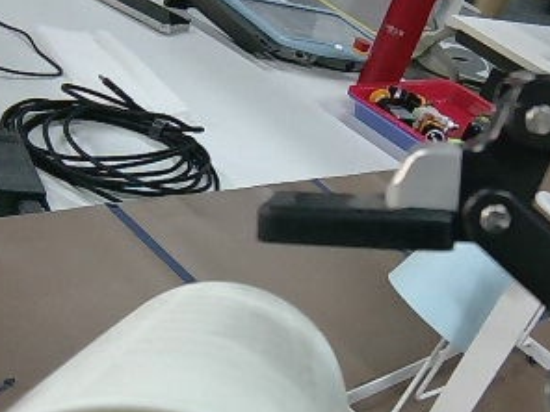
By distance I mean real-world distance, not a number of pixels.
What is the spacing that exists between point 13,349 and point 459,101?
106.9cm

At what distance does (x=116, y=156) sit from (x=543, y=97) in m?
0.734

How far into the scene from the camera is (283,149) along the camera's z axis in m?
1.072

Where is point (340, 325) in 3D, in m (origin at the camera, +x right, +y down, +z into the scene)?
(0.049, 0.089, 0.638)

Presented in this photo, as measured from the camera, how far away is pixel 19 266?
0.565 meters

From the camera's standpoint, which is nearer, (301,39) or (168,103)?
(168,103)

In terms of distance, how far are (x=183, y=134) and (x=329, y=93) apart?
400mm

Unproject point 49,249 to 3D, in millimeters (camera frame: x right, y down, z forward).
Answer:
(-154, 30, 593)

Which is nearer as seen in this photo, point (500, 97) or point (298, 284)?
point (500, 97)

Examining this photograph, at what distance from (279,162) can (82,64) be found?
275 mm

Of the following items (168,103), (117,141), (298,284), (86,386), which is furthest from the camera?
(168,103)

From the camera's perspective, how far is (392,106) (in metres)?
1.265

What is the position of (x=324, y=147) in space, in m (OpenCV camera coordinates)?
(0.064, -0.076, 1.123)

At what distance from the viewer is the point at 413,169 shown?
0.158m

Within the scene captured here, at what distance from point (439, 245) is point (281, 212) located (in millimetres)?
30

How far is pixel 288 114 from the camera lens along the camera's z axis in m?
1.178

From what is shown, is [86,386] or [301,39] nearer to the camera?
[86,386]

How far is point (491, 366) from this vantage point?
459mm

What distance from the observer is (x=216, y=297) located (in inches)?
6.95

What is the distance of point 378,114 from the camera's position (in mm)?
1215

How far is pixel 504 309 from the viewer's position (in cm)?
44.8

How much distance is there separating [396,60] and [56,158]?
68.1 cm

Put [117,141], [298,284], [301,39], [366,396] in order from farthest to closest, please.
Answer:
[301,39] > [117,141] > [298,284] > [366,396]
